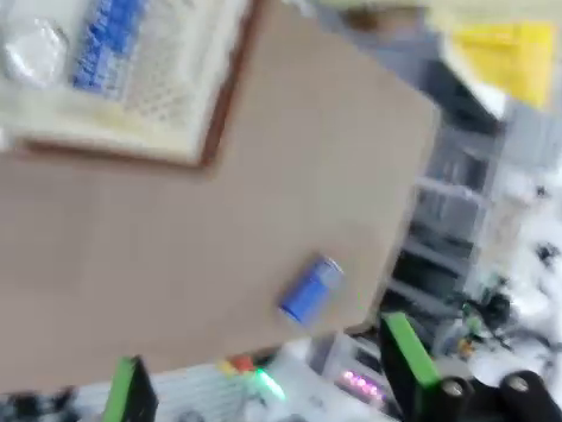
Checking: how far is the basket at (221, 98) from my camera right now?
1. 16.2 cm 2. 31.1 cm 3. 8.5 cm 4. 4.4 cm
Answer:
2
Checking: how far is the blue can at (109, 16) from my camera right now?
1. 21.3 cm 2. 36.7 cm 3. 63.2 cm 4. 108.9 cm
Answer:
2
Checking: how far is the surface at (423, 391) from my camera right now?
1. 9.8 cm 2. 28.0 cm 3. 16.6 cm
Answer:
1
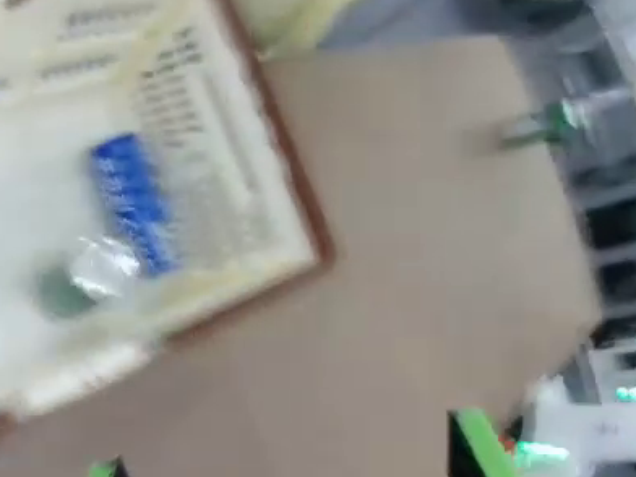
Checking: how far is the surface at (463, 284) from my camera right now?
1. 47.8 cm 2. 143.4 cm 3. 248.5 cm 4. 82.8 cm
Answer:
4
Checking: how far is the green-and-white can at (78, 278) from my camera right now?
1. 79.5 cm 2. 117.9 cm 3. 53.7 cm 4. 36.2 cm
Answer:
4
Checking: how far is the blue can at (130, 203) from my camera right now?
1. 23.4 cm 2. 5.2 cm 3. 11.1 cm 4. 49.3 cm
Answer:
4
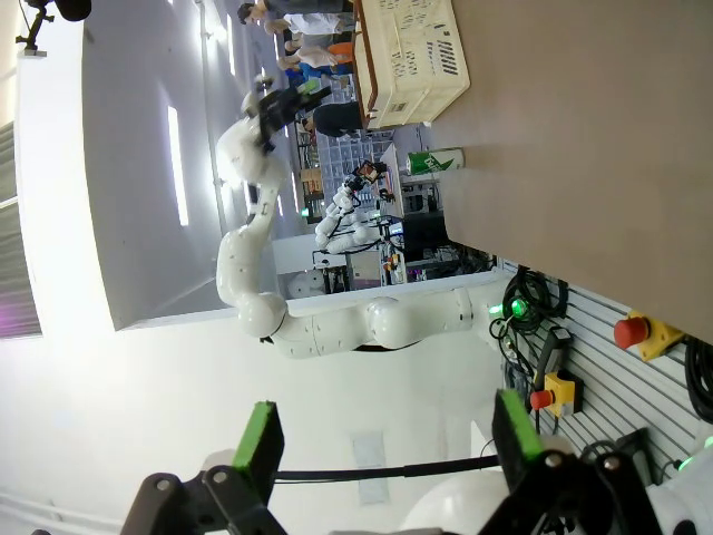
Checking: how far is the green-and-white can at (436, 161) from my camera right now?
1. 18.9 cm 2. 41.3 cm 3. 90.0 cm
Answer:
3
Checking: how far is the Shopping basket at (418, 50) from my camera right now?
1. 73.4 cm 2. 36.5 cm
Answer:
1
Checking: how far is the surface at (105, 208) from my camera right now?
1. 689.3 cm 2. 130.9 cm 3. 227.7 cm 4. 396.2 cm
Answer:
3
